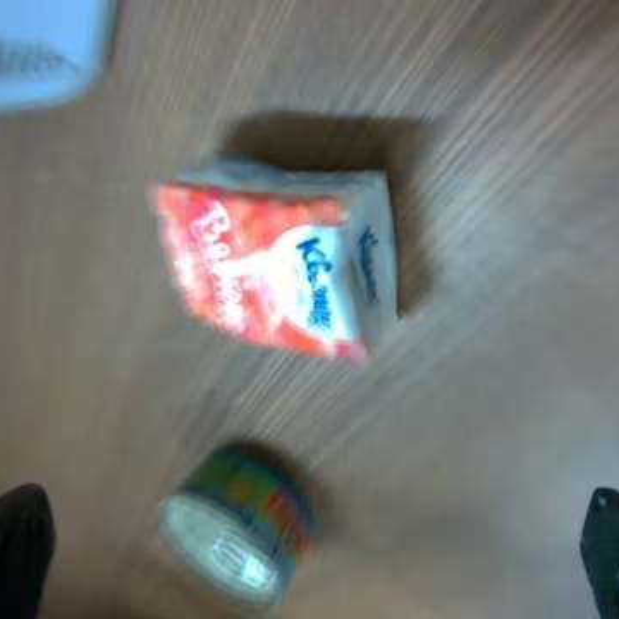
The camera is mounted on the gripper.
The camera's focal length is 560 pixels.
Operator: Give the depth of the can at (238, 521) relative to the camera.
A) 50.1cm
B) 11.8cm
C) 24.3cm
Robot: C)
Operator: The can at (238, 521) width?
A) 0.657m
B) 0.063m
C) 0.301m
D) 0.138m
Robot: B)
